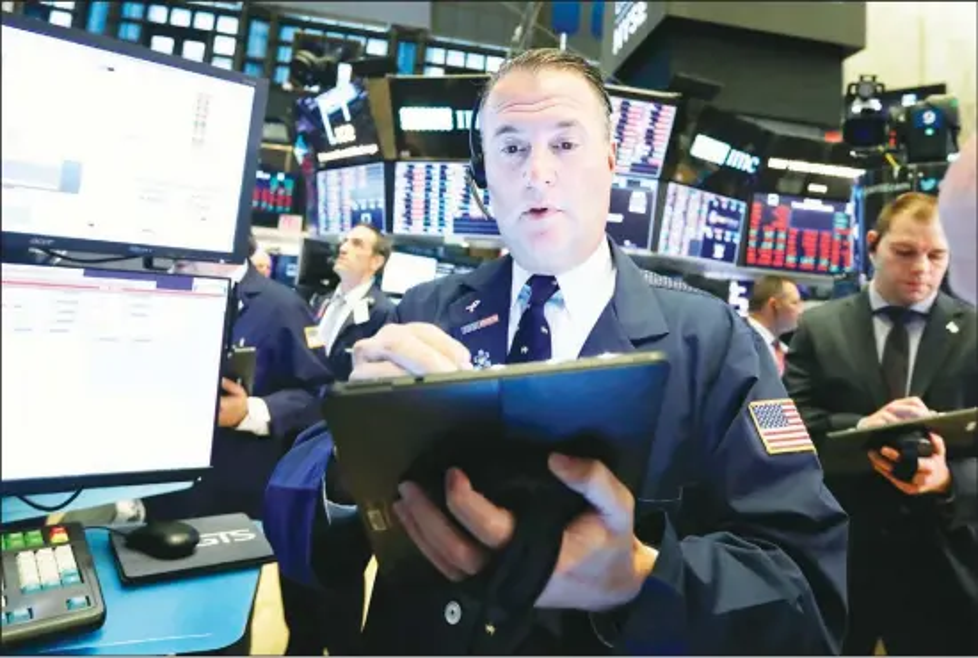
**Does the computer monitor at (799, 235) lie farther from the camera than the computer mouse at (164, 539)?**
yes

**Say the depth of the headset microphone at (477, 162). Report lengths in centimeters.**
135.9 centimeters

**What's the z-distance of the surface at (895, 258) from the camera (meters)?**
1.922 meters

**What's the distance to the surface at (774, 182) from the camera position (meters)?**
3.513 meters

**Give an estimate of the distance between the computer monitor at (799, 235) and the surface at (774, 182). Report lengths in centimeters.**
22.1 centimeters

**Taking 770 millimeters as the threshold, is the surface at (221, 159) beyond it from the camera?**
yes

